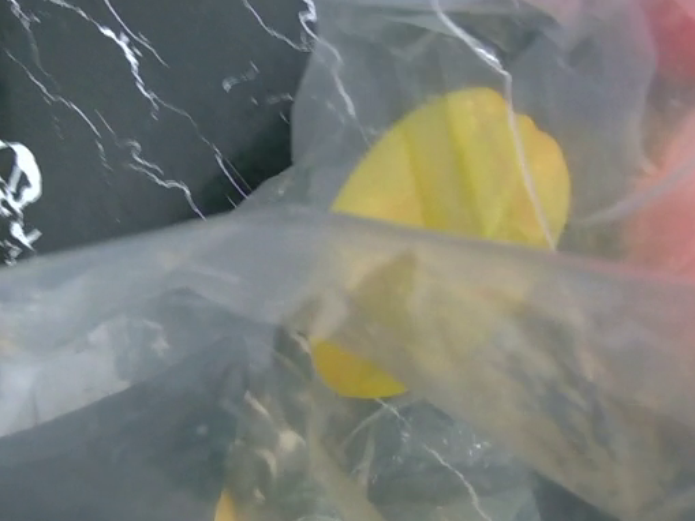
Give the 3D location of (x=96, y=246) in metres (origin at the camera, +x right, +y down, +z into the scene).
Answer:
(-0.089, -0.005, 0.196)

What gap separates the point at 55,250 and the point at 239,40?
0.099 metres

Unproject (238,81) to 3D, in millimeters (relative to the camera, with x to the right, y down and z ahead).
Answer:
(-37, -61, 187)

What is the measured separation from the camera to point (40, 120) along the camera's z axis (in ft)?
0.641

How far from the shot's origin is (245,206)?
19.0 cm

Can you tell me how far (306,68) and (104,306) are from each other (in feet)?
0.361

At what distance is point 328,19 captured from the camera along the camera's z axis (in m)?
0.183

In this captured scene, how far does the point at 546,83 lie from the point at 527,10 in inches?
1.03

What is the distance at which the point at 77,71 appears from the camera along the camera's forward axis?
0.193 metres

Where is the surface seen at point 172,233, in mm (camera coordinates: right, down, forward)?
(-61, -9, 193)

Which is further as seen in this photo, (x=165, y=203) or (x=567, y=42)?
(x=165, y=203)

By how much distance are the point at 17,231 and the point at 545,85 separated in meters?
0.191

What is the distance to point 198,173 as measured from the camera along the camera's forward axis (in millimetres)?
191

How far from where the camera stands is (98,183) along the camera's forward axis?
0.639 feet

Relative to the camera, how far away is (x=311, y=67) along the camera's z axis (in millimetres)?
185

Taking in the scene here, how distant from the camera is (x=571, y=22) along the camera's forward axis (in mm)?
172

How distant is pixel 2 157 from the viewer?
0.649 feet

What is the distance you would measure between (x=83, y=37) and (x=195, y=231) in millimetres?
76

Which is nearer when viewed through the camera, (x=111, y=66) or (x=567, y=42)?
(x=567, y=42)

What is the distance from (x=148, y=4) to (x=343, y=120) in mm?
77
